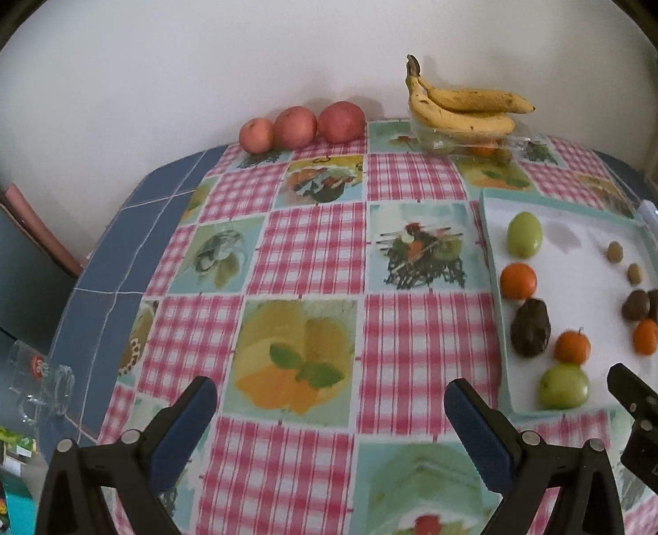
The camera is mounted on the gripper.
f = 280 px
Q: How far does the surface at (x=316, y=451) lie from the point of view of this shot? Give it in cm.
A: About 17.8 centimetres
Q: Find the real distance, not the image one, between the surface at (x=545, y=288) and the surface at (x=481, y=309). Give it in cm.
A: About 8.1 centimetres
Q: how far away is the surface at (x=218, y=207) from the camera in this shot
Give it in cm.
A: About 39.1 centimetres
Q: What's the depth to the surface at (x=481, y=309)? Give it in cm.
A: About 22.3 centimetres
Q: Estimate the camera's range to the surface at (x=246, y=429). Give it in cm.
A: About 19.7 centimetres
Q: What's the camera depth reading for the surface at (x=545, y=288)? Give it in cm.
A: About 21.2 centimetres
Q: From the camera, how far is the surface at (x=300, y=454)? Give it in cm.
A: About 17.8 centimetres
